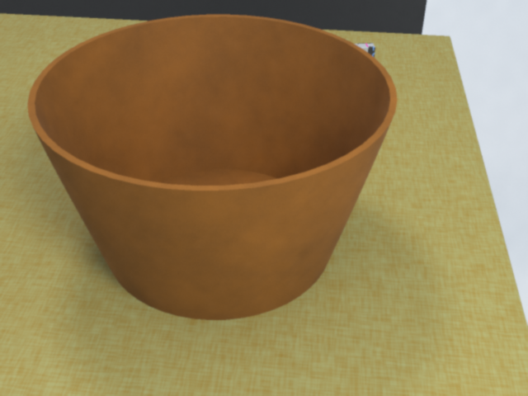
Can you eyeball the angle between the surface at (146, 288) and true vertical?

15°

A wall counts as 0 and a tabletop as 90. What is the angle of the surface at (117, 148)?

15°

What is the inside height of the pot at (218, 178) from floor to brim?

5.1 inches

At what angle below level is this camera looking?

36°

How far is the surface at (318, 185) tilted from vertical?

13°

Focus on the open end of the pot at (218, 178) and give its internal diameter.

9.5 inches

